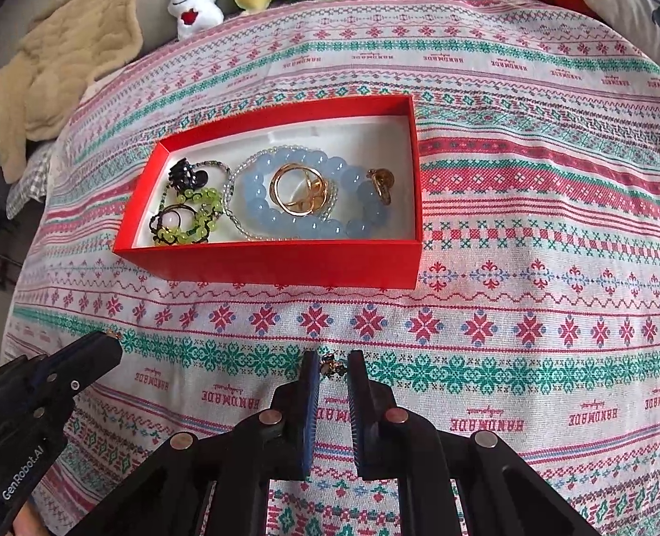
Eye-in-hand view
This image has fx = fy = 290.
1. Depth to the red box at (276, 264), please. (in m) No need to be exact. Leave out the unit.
0.14
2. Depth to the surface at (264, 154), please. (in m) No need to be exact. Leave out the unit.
0.16
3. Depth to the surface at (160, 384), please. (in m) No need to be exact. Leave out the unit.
0.16
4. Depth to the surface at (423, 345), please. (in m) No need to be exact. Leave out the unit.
0.13
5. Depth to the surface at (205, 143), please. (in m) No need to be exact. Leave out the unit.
0.18
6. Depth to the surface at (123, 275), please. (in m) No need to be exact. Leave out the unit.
0.19
